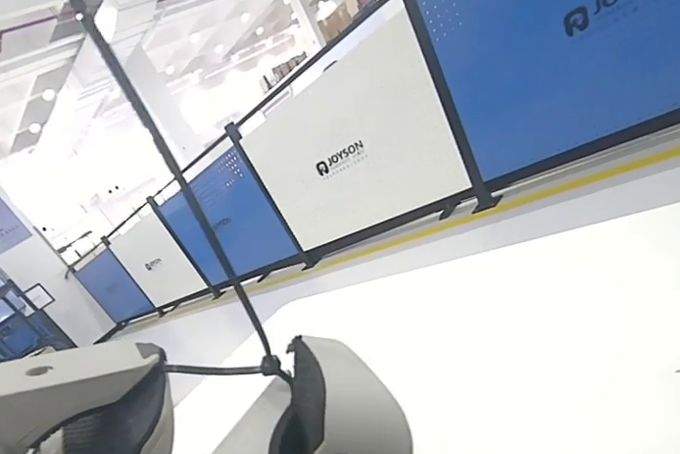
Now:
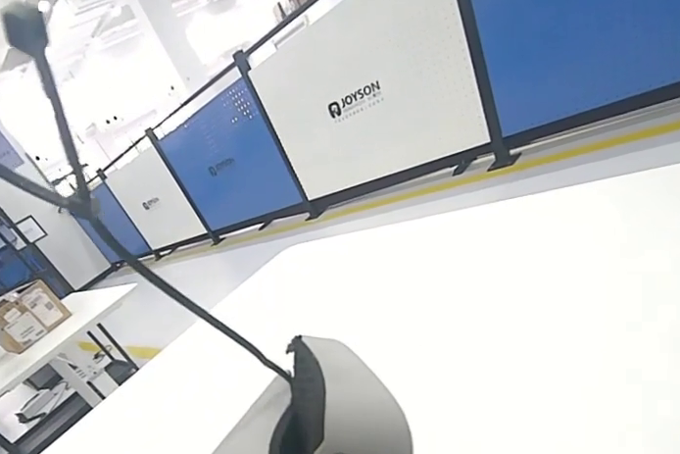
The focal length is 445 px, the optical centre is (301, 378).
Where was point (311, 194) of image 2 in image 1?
[305, 245]
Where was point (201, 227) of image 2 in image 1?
[202, 283]
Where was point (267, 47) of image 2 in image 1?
[257, 117]
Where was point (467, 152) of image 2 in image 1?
[451, 197]
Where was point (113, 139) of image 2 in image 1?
[115, 207]
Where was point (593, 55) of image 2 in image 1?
[559, 104]
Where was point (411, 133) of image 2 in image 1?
[396, 184]
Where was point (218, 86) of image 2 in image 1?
[212, 155]
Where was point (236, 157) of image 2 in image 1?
[232, 217]
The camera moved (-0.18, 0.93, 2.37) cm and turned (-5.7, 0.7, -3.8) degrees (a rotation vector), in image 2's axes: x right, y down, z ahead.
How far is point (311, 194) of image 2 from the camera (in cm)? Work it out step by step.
Match in image 1: (305, 245)
Lens distortion: small
Corrected for the turn = (305, 245) rotated by (5.7, -0.7, 3.8) degrees = (310, 196)
Shift in y = 196 - 194 = 2 px, too small to triangulate
Depth ≈ 299.0 cm
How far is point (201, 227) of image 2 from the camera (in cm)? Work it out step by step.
Match in image 1: (202, 283)
Lens distortion: small
Corrected for the turn = (202, 283) rotated by (5.7, -0.7, 3.8) degrees = (202, 228)
Shift in x = 202 - 201 = 1 px, too small to triangulate
Depth ≈ 394.5 cm
